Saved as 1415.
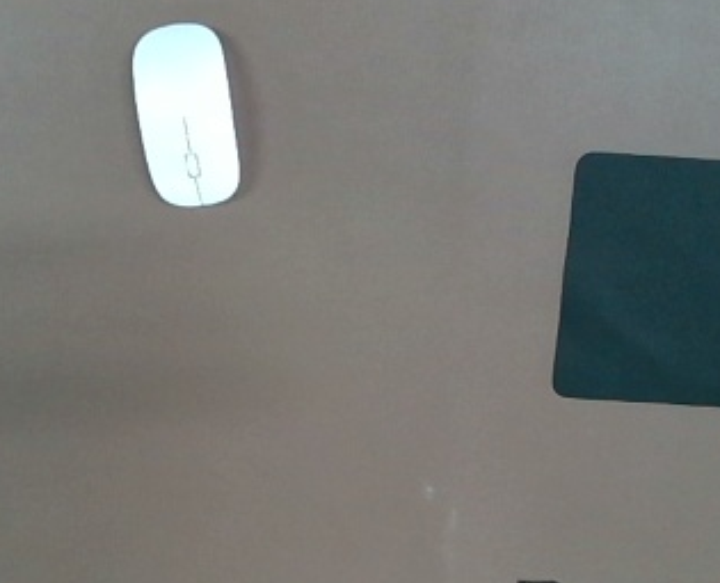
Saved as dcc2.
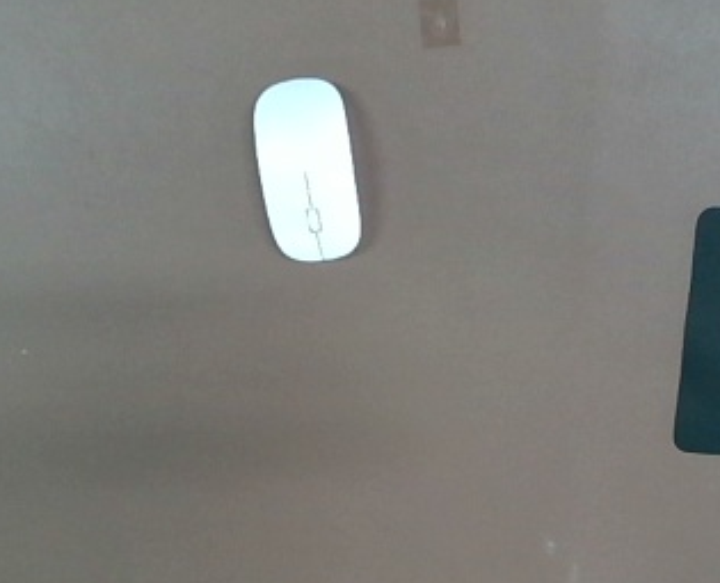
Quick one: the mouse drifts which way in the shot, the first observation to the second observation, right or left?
right
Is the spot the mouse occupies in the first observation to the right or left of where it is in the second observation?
left
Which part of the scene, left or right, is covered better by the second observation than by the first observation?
left
